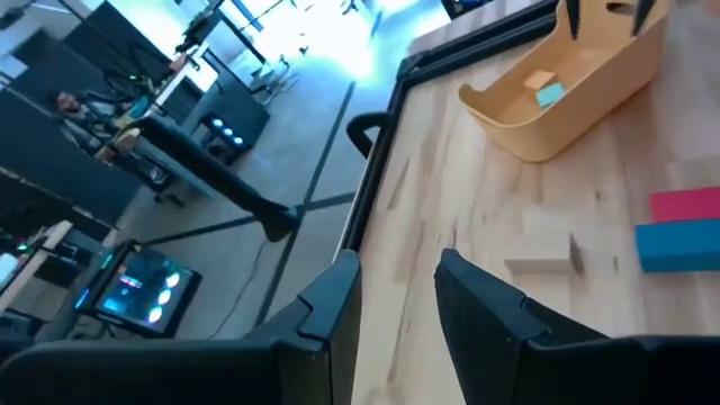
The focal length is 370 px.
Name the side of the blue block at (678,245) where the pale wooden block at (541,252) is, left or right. left
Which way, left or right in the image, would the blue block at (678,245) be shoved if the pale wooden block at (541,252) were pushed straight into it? right
